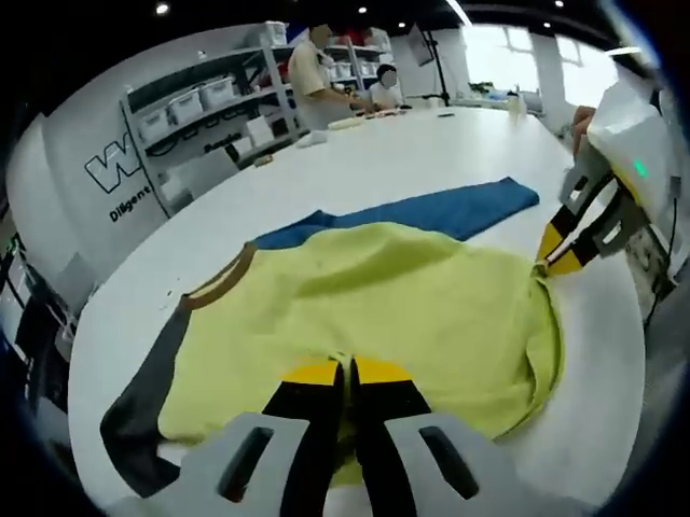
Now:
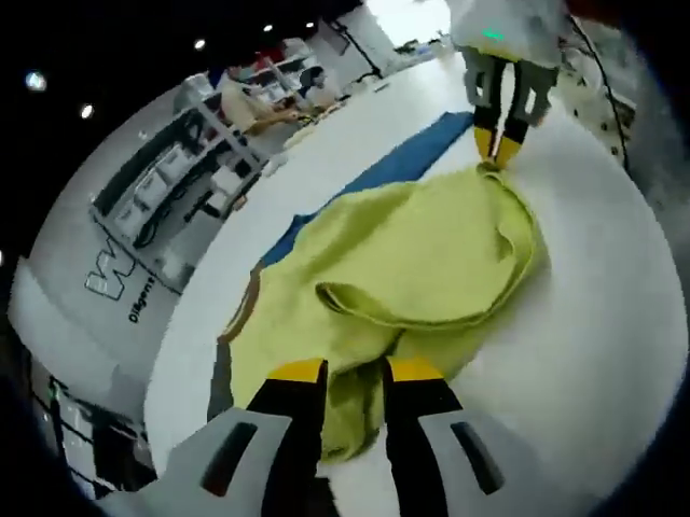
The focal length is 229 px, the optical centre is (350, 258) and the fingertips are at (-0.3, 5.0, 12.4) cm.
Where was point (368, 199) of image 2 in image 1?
[409, 239]
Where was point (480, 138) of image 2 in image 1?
[548, 238]
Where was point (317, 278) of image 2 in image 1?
[318, 295]
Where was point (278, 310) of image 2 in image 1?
[261, 304]
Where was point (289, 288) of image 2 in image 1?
[282, 286]
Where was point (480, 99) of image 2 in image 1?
[571, 202]
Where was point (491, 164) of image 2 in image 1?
[544, 268]
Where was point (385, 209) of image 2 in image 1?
[420, 259]
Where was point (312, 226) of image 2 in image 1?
[335, 235]
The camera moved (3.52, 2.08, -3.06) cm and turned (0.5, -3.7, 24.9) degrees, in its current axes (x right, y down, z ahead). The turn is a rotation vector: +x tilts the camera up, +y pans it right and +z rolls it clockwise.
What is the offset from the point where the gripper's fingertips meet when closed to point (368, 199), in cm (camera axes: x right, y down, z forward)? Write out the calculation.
Same point in image 1: (409, 239)
Lens distortion: small
With the camera's turn undone = (409, 239) rotated by (-0.5, 3.7, -24.9) degrees = (411, 214)
Disparity in x = 411 - 368 = 43 px
Pixels from centre = 411 - 350 = 61 px
Depth = (focal length × move right - pixels from centre × move ahead) / disparity = (229 × 3.52 - 61 × (-3.06)) / 43 = (806.08 - (-186.66)) / 43 = 992.74 / 43 = 23.1 cm
Right of the camera ≈ 1.9 cm
Down from the camera ≈ -6.1 cm
From the fingertips = (right, down, depth) - fingertips = (1.9, -6.1, 23.1) - (-0.3, 5.0, 12.4) = (2.2, -11.1, 10.7) cm
Between the fingers? no
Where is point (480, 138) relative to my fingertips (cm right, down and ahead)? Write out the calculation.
Same point in image 1: (548, 238)
Lens distortion: too large to triangulate
Depth ≈ 17.0 cm
Right of the camera ≈ 12.4 cm
Down from the camera ≈ -11.5 cm
From the fingertips = (right, down, depth) - fingertips = (12.4, -11.5, 17.0) - (-0.3, 5.0, 12.4) = (12.7, -16.5, 4.6) cm
Between the fingers? no
